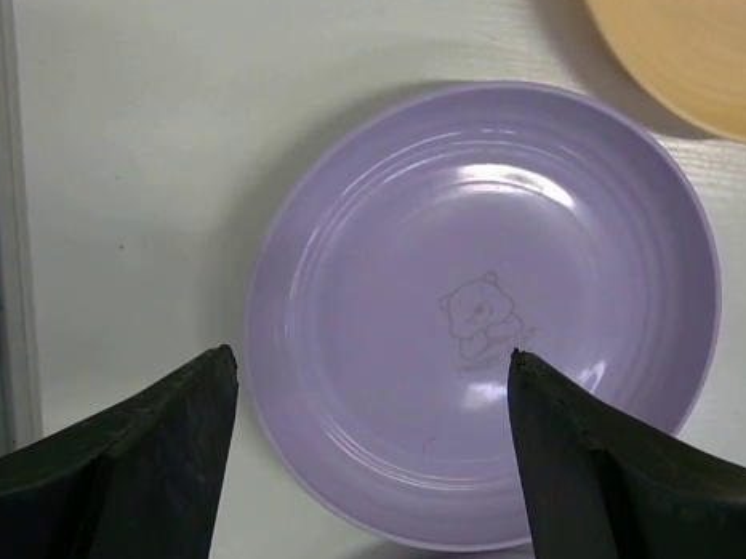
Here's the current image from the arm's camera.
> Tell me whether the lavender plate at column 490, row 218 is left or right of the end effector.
right
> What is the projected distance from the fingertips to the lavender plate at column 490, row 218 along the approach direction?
10.7 cm
